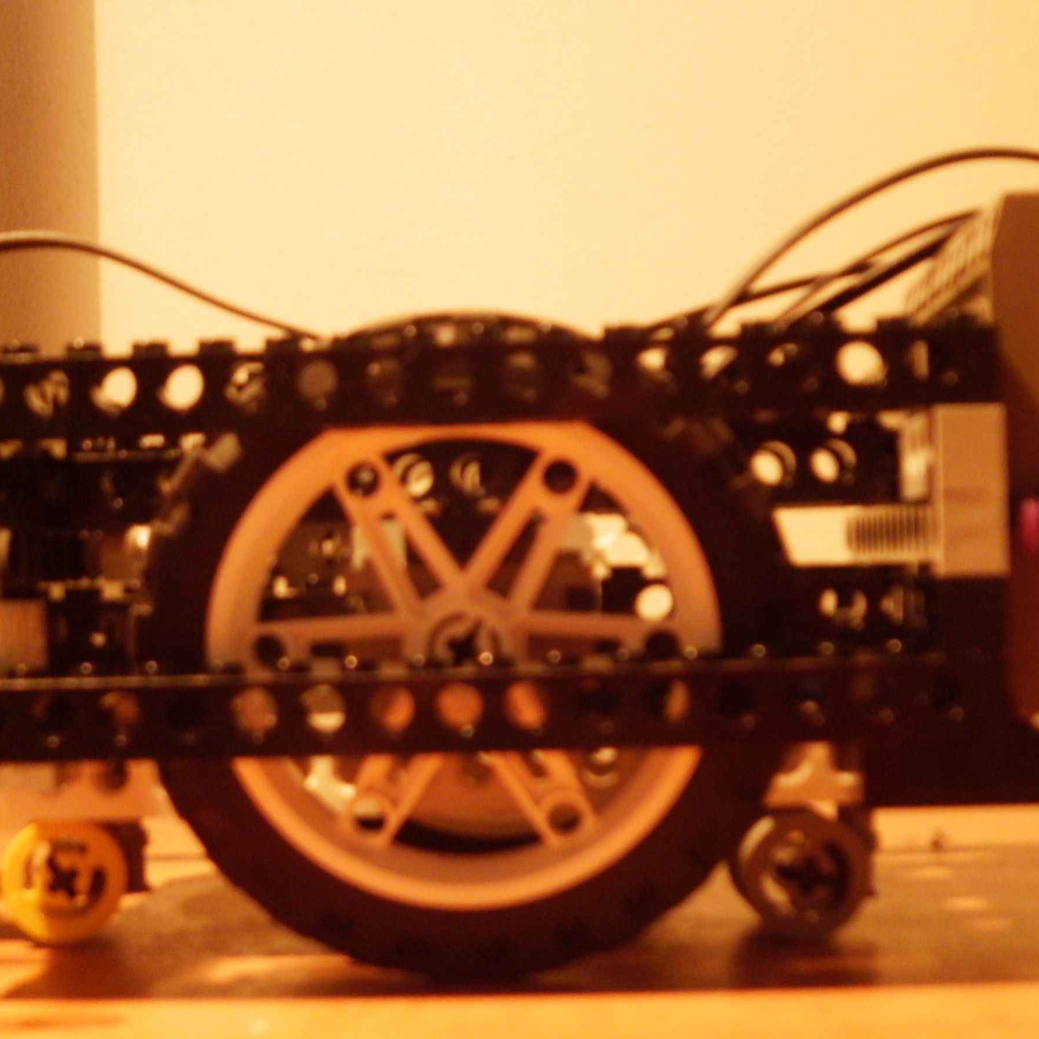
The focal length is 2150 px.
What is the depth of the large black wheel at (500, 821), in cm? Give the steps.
Edges: (160, 768), (775, 768)
Real size: about 7.6 cm
Size in the image = 775 - 160 = 615 px
Distance from the camera = focal length * real size / size in the image = 2150 * 7.6 / 615 = 26.6 cm
